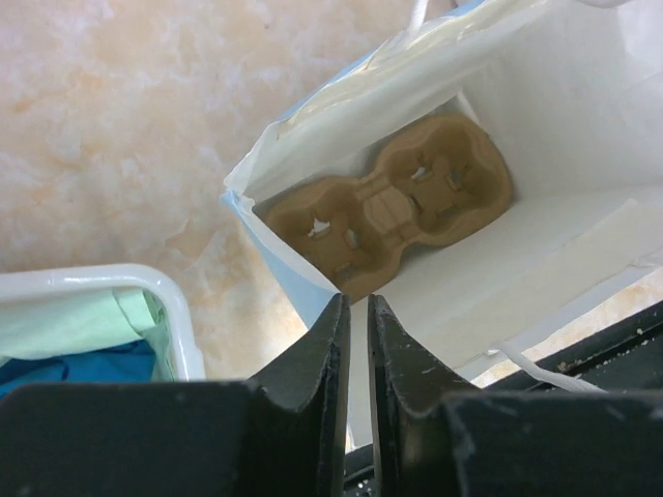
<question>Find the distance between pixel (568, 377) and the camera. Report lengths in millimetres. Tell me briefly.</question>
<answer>The camera sees pixel (568, 377) at a depth of 458mm.</answer>
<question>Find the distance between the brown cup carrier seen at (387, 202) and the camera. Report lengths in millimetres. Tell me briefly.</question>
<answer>The camera sees the brown cup carrier seen at (387, 202) at a depth of 370mm.</answer>
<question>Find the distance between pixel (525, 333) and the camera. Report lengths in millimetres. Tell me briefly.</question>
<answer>The camera sees pixel (525, 333) at a depth of 186mm.</answer>
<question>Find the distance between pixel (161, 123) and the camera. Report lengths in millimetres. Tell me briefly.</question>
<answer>The camera sees pixel (161, 123) at a depth of 392mm.</answer>
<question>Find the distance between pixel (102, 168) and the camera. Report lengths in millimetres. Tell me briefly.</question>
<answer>The camera sees pixel (102, 168) at a depth of 387mm.</answer>
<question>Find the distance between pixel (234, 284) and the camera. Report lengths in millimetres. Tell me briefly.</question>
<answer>The camera sees pixel (234, 284) at a depth of 409mm.</answer>
